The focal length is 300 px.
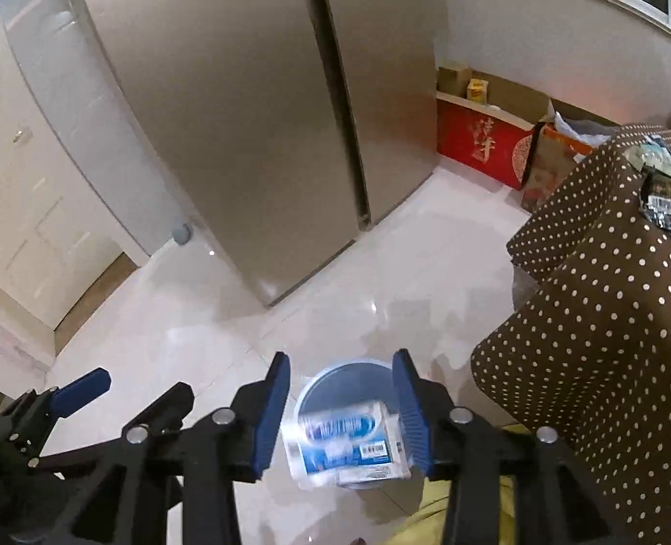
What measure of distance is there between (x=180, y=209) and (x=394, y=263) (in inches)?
39.90

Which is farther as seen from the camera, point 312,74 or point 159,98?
point 312,74

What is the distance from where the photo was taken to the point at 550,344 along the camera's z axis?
162 mm

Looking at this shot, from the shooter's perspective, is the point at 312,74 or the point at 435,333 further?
the point at 435,333

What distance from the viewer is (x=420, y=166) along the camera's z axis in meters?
1.090

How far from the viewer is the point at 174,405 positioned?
123 millimetres

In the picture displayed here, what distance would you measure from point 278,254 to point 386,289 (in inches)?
13.67

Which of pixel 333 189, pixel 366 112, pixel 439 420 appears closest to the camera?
pixel 439 420

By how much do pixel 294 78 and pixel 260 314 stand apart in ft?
2.348

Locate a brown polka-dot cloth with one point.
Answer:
(628,347)

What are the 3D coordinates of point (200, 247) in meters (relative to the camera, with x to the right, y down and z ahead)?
(-0.598, -0.117, 1.227)

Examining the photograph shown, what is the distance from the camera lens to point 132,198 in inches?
41.63

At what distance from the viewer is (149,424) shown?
102 millimetres

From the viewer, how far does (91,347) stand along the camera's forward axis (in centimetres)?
107.9

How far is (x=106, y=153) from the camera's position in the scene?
0.867 metres

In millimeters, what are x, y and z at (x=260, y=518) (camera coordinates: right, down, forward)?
(-204, 652, 576)

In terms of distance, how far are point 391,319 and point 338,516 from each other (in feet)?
1.894

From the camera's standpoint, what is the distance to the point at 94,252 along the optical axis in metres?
1.338
